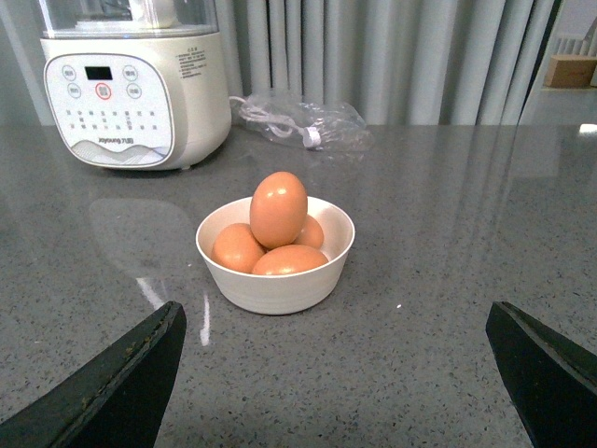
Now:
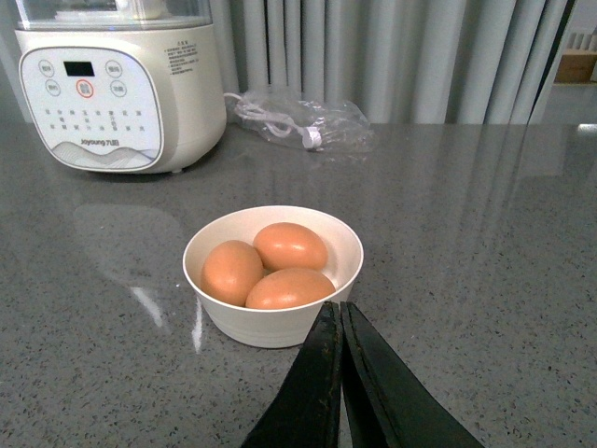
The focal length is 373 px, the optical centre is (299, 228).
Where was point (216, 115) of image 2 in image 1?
[222, 116]
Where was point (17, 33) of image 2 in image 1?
[42, 41]
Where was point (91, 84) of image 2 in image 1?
[109, 87]
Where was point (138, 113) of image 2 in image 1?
[151, 113]
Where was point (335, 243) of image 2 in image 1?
[330, 224]
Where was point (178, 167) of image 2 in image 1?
[187, 164]
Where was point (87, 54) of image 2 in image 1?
[106, 60]
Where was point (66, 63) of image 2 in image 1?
[87, 68]
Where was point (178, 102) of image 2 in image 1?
[188, 103]
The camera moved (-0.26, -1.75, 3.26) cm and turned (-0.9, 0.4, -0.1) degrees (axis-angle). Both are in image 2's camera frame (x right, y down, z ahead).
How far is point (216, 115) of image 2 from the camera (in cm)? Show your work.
In image 1: (222, 116)
Lens distortion: small
Without the rotation = (222, 116) rotated by (0.9, -0.4, 0.1) degrees = (219, 109)
Parallax in y = 109 − 115 = -6 px, too small to triangulate
Estimated depth ≈ 49.8 cm
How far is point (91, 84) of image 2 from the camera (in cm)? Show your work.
In image 1: (109, 87)
Lens distortion: small
Without the rotation = (109, 87) rotated by (0.9, -0.4, 0.1) degrees = (105, 79)
Parallax in x = 105 − 91 = 14 px
Pixels from centre = 105 − 299 = -194 px
Depth = (focal length × move right − pixels from centre × move ahead) / parallax = (373 × (-0.26) − (-194) × 3.26) / 14 = (-96.98 − (-632.44)) / 14 = 535.46 / 14 = 38.2 cm
